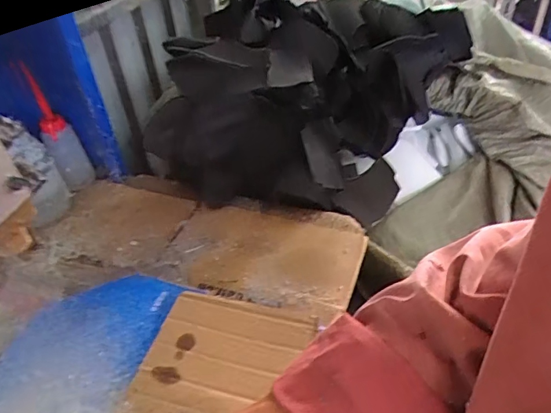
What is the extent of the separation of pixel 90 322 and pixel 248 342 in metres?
0.18

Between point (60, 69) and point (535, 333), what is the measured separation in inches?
23.76

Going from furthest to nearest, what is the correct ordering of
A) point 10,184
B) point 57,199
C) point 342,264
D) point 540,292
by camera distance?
point 57,199
point 342,264
point 10,184
point 540,292

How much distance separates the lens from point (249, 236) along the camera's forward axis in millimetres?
601

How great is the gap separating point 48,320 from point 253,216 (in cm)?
27.3

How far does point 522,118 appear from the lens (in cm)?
87.4

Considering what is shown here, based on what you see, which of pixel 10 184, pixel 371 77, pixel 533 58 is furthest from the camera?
pixel 533 58

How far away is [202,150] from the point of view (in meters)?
0.69

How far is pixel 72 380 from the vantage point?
1.504 feet

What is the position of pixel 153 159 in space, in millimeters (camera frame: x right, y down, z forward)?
(-193, -73, 731)

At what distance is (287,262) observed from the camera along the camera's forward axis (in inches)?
22.26

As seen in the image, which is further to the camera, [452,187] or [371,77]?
[452,187]

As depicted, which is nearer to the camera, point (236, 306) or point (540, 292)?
point (540, 292)

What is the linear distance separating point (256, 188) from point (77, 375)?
37.5 cm

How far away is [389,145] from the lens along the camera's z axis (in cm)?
85.5

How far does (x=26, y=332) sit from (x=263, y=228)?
29.8cm

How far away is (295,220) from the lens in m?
0.62

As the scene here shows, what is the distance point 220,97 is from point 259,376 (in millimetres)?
379

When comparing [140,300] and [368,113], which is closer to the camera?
[140,300]

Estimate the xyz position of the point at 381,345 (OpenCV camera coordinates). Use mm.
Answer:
(63, 83, 276)

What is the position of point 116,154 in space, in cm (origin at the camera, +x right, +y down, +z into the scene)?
(-23.9, -7.8, 69.7)

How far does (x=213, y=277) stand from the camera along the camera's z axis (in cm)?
55.1

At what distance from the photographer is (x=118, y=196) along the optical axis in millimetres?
687
